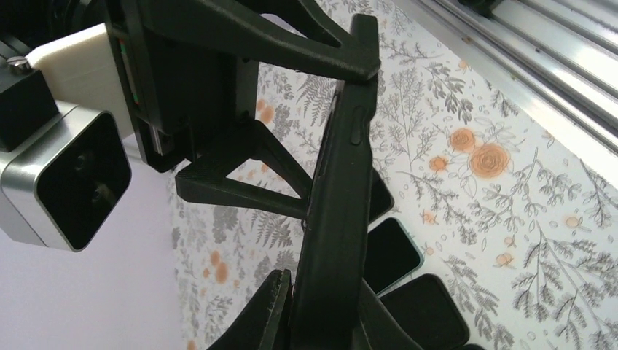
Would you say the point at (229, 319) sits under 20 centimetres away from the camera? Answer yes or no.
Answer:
no
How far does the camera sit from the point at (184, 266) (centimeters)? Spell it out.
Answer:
seventy centimetres
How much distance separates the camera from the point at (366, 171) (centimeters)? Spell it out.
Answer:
eight centimetres
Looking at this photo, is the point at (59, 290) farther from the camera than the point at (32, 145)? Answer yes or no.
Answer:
yes
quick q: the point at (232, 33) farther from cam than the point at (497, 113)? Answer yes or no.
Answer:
no
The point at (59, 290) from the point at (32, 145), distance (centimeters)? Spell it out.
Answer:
sixty-one centimetres
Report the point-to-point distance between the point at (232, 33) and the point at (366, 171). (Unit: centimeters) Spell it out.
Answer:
seven centimetres
